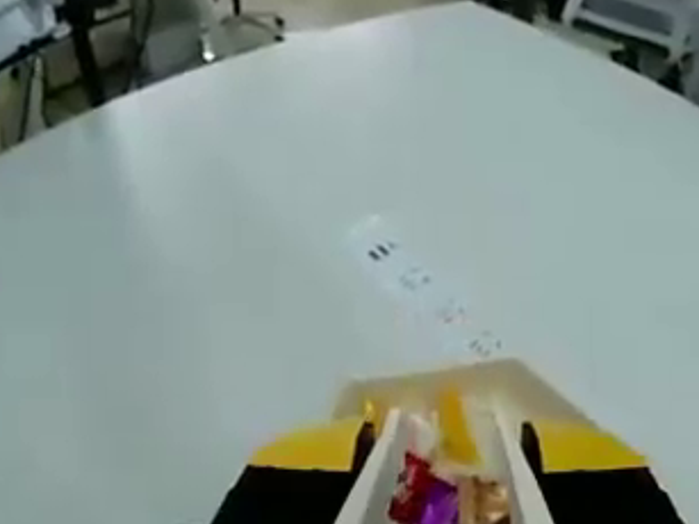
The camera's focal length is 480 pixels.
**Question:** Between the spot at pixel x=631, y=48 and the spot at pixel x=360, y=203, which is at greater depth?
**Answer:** The spot at pixel x=631, y=48

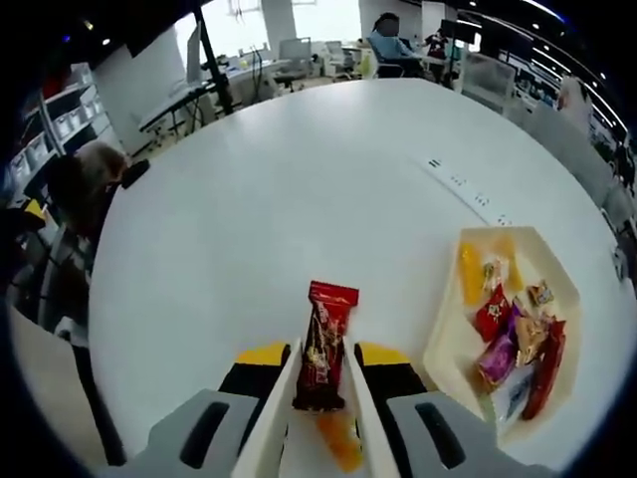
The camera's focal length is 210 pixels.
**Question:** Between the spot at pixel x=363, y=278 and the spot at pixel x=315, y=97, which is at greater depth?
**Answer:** The spot at pixel x=315, y=97

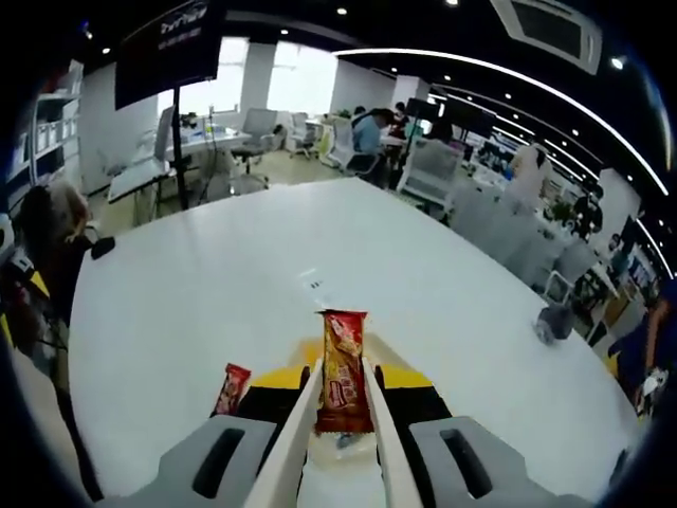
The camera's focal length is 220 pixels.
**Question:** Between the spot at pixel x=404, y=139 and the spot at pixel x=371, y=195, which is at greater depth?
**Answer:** The spot at pixel x=404, y=139

